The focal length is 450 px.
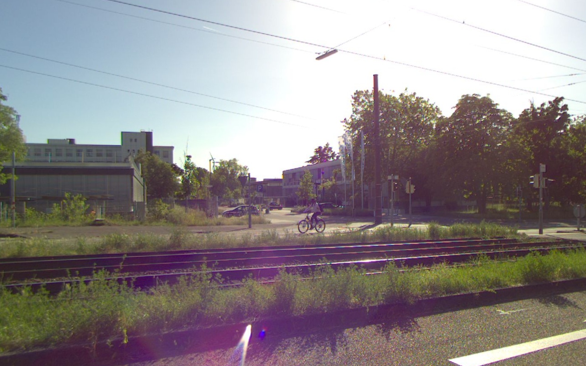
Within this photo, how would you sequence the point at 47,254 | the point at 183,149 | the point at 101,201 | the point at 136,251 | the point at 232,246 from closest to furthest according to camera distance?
the point at 47,254 → the point at 136,251 → the point at 232,246 → the point at 183,149 → the point at 101,201

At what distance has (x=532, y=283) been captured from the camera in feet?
23.6

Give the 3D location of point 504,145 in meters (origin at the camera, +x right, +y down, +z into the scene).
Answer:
(21.17, -3.63, 44.38)

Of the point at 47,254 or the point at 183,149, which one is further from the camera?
the point at 183,149

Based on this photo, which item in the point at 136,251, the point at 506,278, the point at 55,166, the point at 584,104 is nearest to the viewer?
the point at 506,278

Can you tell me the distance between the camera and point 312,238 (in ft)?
47.6

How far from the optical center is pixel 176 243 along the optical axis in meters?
12.7

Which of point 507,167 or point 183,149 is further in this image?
point 507,167

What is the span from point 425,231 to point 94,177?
1422 inches

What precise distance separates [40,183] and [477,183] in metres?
41.8

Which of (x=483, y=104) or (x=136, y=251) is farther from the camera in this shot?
(x=483, y=104)

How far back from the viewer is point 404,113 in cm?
6426

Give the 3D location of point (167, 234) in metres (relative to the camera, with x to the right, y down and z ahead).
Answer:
(-3.47, 1.39, 12.61)

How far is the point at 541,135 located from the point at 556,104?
3.68 metres

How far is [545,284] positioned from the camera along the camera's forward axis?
729cm

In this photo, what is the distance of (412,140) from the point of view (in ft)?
200

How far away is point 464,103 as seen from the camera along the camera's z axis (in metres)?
47.2

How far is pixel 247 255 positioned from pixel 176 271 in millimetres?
3773

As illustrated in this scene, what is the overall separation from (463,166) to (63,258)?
41954mm

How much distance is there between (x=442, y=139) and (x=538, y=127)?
9693 millimetres

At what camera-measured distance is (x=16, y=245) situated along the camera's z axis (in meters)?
10.6

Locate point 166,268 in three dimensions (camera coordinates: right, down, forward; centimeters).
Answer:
(-248, 161, 885)

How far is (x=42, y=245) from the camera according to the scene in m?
11.5
